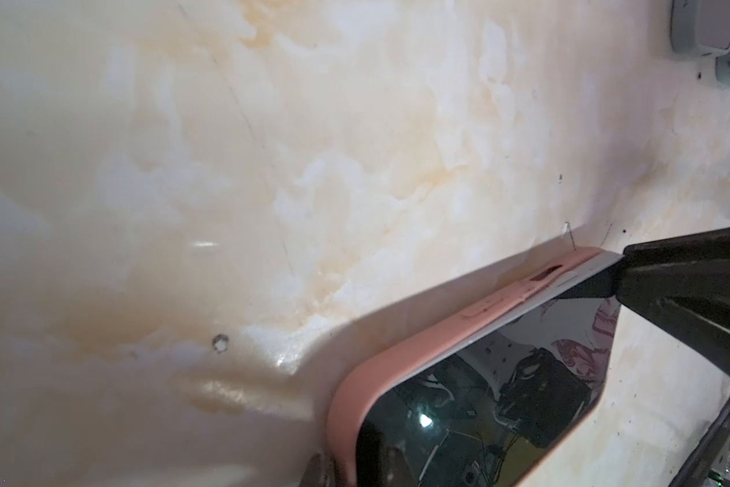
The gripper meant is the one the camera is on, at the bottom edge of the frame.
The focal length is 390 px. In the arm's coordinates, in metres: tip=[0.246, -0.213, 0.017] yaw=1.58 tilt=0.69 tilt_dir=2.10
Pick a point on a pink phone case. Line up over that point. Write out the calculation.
Pink phone case: at (392, 357)
Spot straight below the gripper: (350, 479)
Gap right in the image ~ 0.017 m
Gap up in the image ~ 0.024 m
Image right, in the arm's axes = (cos(yaw), sin(yaw)) = (cos(1.58), sin(1.58)) = (-0.009, 1.000)
Image up, in the arm's axes = (-sin(yaw), cos(yaw)) = (-1.000, -0.009)
Move = gap right * image right + gap up * image up = 0.017 * (-0.009, 1.000) + 0.024 * (-1.000, -0.009) = (-0.024, 0.017) m
New position = tip + move = (0.246, -0.213) + (-0.024, 0.017) = (0.222, -0.196) m
Length of the move = sqrt((-0.024)**2 + 0.017**2) = 0.029 m
Lined up before the move (within 0.02 m)? 0.029 >= 0.02, so no
